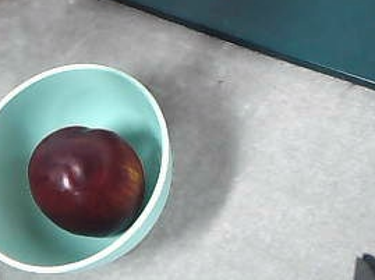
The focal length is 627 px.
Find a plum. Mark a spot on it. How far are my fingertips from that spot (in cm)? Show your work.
Where the fingertips would meet: pixel (180, 277), depth ≈ 12.3 cm
Plum: pixel (88, 180), depth ≈ 32.6 cm
Forward = object depth - fingertip depth = 32.6 - 12.3 = 20.3 cm
Right of the fingertips ≈ -4.6 cm
Down from the fingertips ≈ -0.1 cm
Total distance = √(forward² + right² + down²) = √(20.3² + (-4.6)² + (-0.1)²) = 20.8 cm
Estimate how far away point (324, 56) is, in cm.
37.8
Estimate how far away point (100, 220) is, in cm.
33.9
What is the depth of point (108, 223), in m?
0.343
